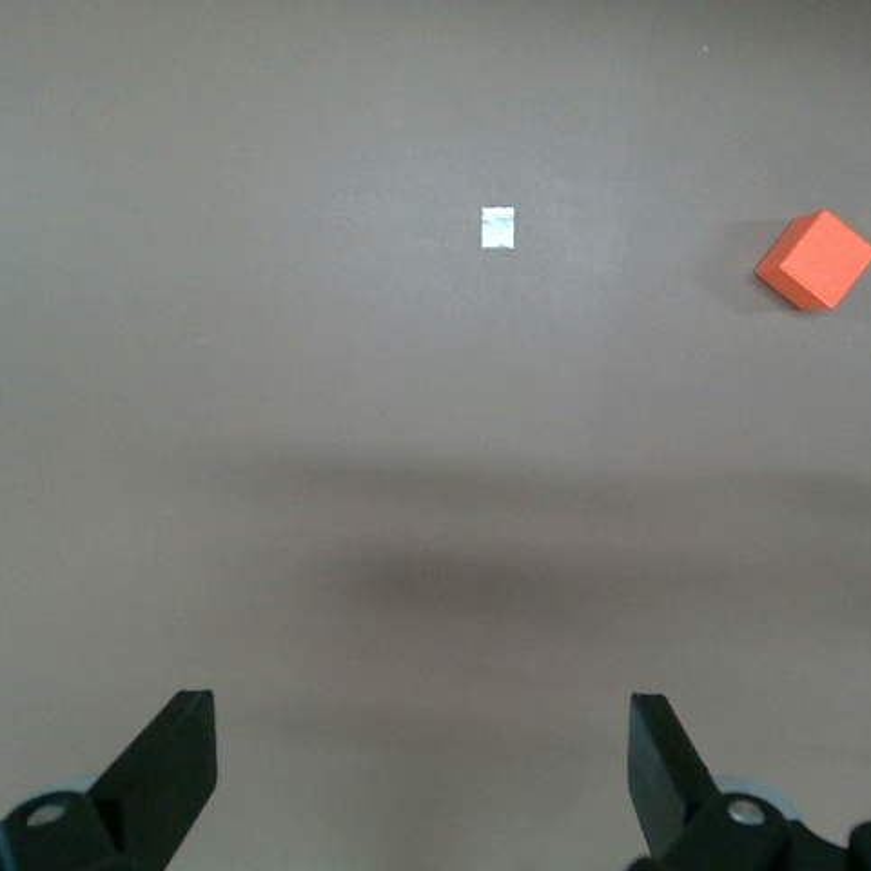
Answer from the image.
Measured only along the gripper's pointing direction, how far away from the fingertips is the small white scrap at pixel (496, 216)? 380 mm.
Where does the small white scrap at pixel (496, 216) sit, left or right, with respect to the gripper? Right.
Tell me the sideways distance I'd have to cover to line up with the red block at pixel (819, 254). Right: 251 mm.
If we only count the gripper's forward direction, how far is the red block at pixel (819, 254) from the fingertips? 332 mm.
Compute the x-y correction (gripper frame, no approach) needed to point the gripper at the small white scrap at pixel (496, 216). Right: 30 mm, up: 199 mm.
